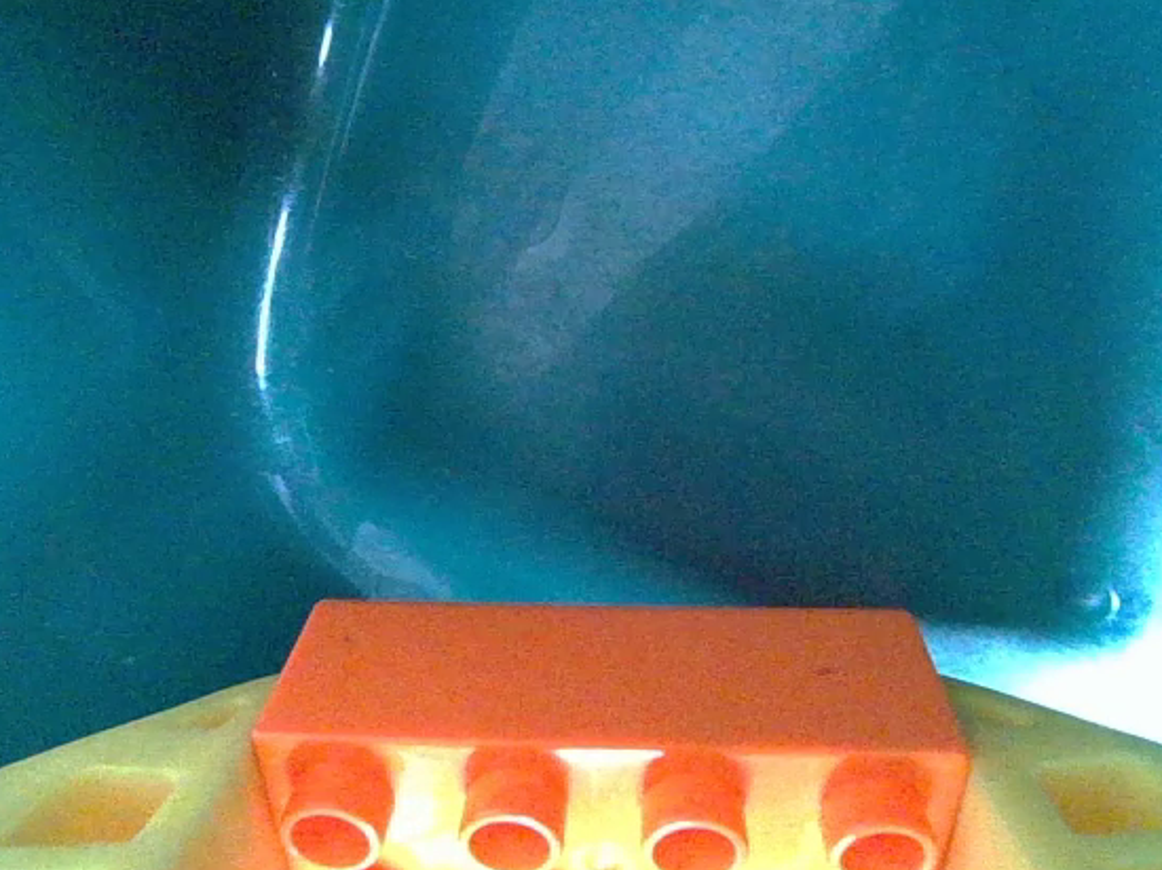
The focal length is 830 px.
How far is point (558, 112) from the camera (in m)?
0.09
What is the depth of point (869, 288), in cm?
8.9
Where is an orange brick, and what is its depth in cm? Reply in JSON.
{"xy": [461, 752], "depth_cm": 7.3}
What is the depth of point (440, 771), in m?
0.07
